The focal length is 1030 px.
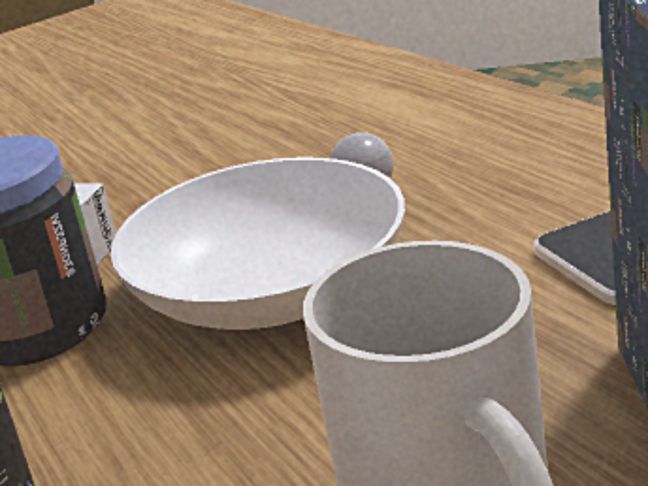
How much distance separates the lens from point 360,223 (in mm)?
588

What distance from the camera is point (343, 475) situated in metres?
0.34

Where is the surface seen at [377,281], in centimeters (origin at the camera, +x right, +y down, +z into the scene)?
(1.8, 1.3, 36.1)

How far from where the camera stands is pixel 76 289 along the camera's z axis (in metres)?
0.53

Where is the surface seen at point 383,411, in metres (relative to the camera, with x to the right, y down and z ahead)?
(0.016, 0.049, 0.311)

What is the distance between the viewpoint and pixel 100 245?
627mm

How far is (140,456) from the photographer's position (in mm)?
459

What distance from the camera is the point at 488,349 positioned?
0.30 metres

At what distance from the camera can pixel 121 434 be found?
47.5cm

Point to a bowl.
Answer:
(253,238)

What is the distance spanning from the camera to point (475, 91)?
0.78 meters
